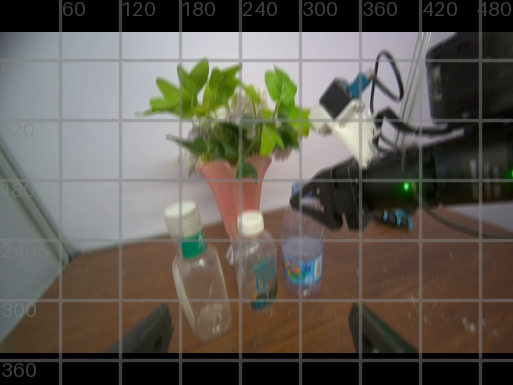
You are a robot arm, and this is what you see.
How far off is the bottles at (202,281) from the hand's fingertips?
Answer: around 16.9cm
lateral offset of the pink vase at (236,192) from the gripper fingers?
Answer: 3.8cm to the left
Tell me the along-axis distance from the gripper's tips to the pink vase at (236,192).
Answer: around 25.0cm
